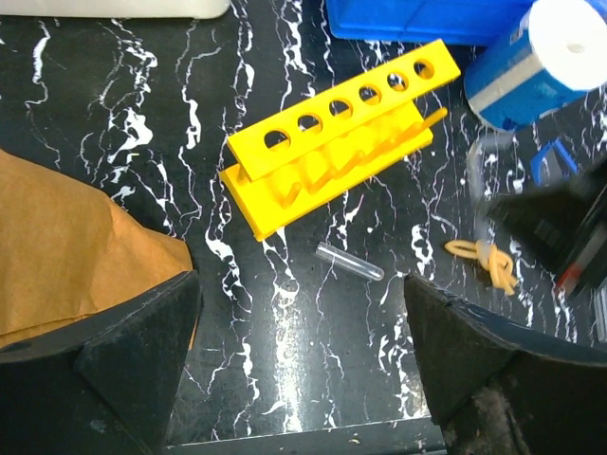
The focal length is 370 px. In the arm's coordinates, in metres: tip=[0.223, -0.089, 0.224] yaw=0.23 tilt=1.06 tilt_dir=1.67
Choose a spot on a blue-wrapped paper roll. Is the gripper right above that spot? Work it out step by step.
Blue-wrapped paper roll: at (548, 62)
Going straight down, the gripper lands at: (248, 289)
Gap right in the picture ≈ 0.274 m
Gap up in the picture ≈ 0.223 m
Picture right, in the arm's axes = (cos(yaw), sin(yaw)) = (cos(0.23), sin(0.23)) = (0.974, 0.228)
Picture up, in the arm's axes = (-sin(yaw), cos(yaw)) = (-0.228, 0.974)
Move = gap right × picture right + gap up × picture up = 0.274 × (0.974, 0.228) + 0.223 × (-0.228, 0.974) = (0.216, 0.280) m
Target = tip + move = (0.223, -0.089) + (0.216, 0.280) = (0.439, 0.191) m
Distance to move = √(0.216² + 0.280²) = 0.354 m
Lined up (within 0.02 m)? 0.354 ≥ 0.02, so no
